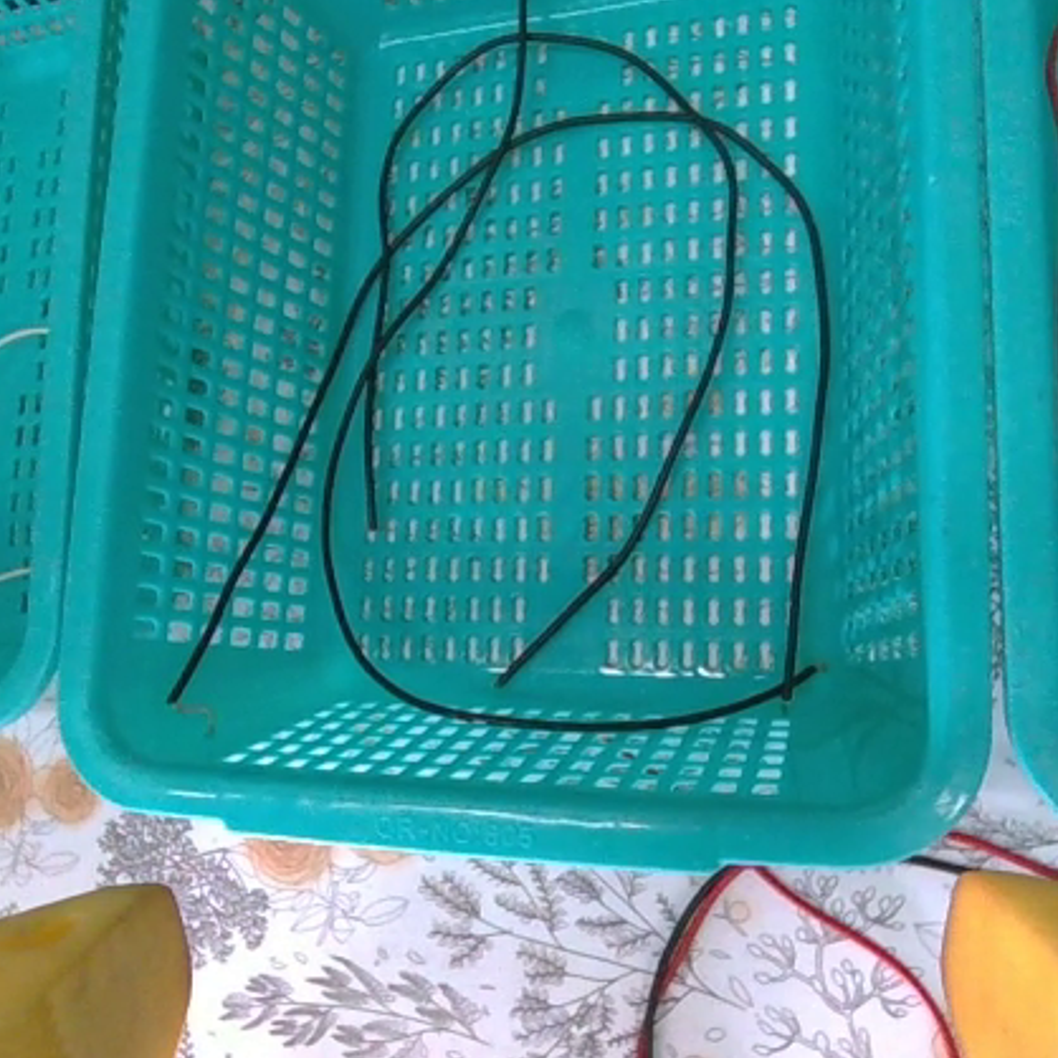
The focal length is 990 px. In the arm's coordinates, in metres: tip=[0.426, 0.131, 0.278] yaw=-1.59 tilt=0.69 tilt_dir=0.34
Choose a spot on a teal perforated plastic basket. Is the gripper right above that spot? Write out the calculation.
Teal perforated plastic basket: pixel (537, 385)
Where the gripper would land: (742, 816)
Error right in the image: about -0.079 m
Error up in the image: about 0.155 m
Image right, in the arm's axes = (cos(yaw), sin(yaw)) = (cos(-1.59), sin(-1.59)) = (-0.019, -1.000)
Image up, in the arm's axes = (-sin(yaw), cos(yaw)) = (1.000, -0.019)
Move = error right * image right + error up * image up = -0.079 * (-0.019, -1.000) + 0.155 * (1.000, -0.019) = (0.157, 0.076) m
Goal = tip + move = (0.426, 0.131) + (0.157, 0.076) = (0.583, 0.207) m
Length of the move = sqrt(0.157^2 + 0.076^2) = 0.174 m
Lined up (within 0.02 m)? 0.174 >= 0.02, so no
